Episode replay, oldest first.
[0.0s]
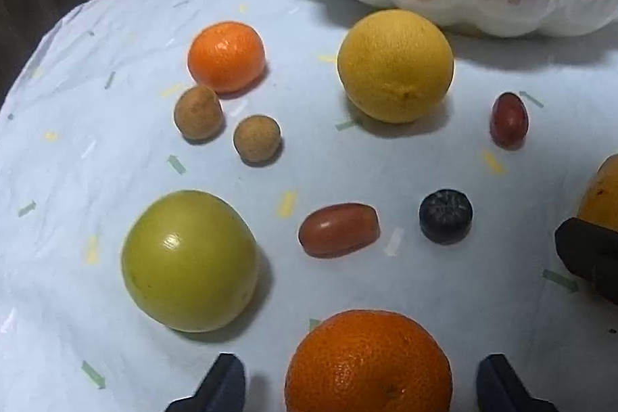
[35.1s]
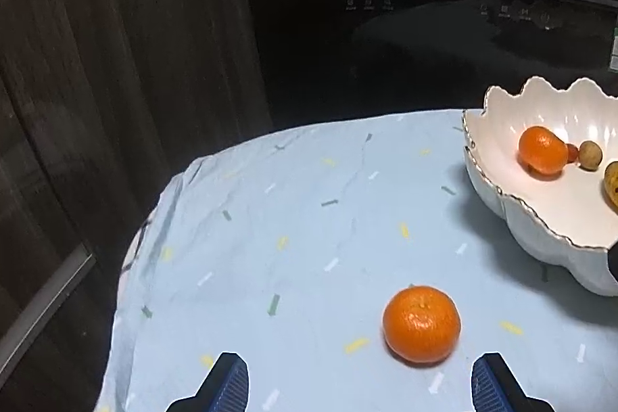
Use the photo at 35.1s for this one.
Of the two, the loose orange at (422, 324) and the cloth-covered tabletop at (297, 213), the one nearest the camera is the loose orange.
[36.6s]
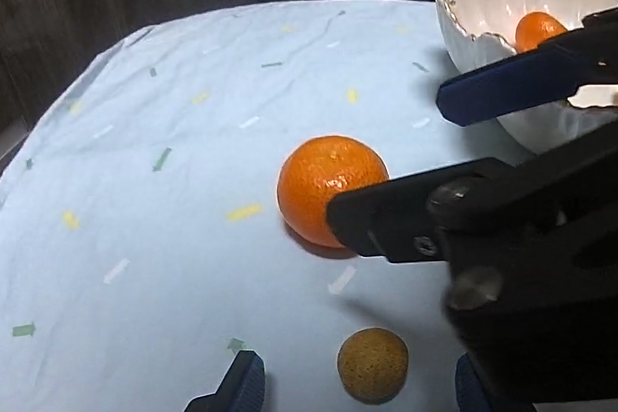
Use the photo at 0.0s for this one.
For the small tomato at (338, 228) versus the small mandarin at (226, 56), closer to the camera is the small tomato.
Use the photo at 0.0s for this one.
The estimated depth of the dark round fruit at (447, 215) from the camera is 15.5 centimeters.
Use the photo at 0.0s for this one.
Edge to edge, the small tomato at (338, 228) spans 1.9 centimeters.
